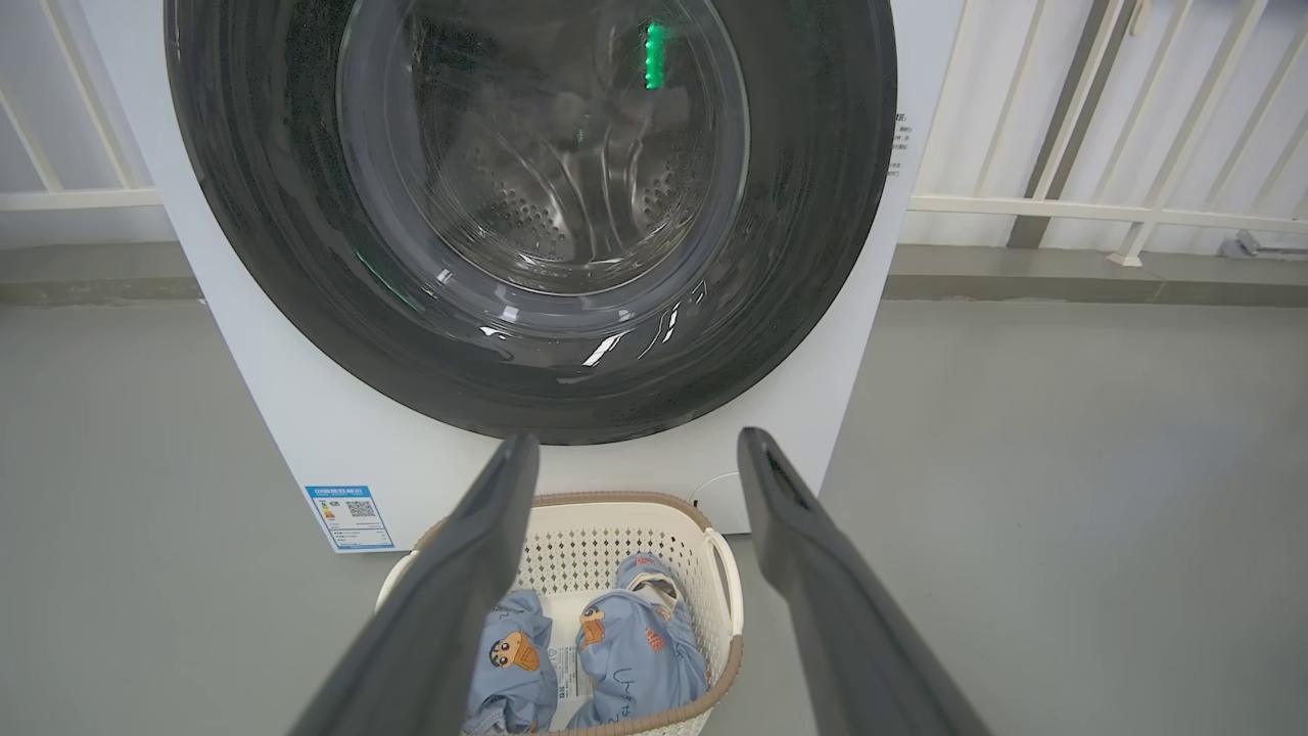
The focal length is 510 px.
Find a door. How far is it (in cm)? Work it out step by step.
Pixel: (818, 205)
Endpoints: (218, 222), (871, 222)
Span in the image = 871 - 218 = 653 px
True span ≈ 45.8 cm
Distance from the camera = focal length × true span / span in the image = 510 × 45.8 / 653 = 35.8 cm
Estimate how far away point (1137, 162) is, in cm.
123.5
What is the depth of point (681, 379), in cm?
42.9
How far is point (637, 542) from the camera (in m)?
0.538
